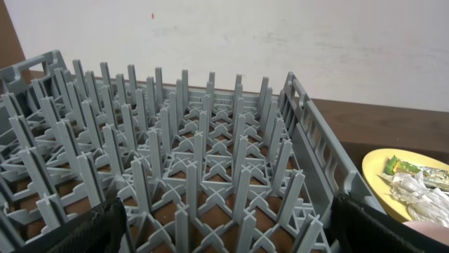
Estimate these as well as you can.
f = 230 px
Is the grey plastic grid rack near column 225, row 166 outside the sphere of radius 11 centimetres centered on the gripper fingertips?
Yes
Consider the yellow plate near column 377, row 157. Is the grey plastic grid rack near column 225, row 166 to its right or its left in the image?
Left
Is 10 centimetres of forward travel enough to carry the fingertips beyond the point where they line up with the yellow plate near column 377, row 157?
No
